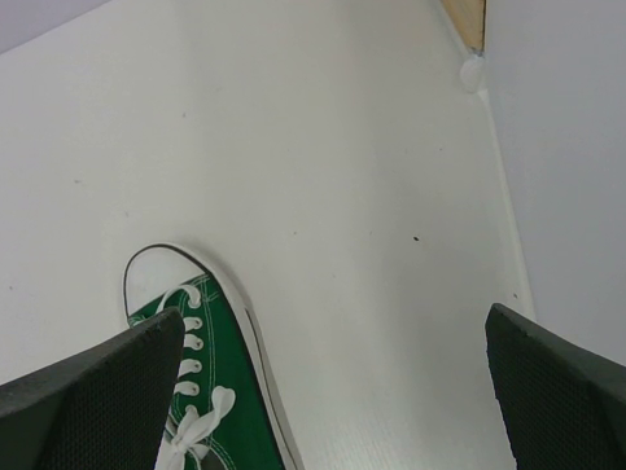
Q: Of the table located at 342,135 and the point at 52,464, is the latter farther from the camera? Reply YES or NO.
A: NO
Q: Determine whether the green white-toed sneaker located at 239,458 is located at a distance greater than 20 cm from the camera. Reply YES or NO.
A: YES
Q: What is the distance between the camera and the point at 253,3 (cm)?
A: about 54.8 cm
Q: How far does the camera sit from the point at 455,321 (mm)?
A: about 377 mm
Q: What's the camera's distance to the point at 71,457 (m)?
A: about 0.088 m
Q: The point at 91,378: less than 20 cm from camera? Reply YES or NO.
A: YES
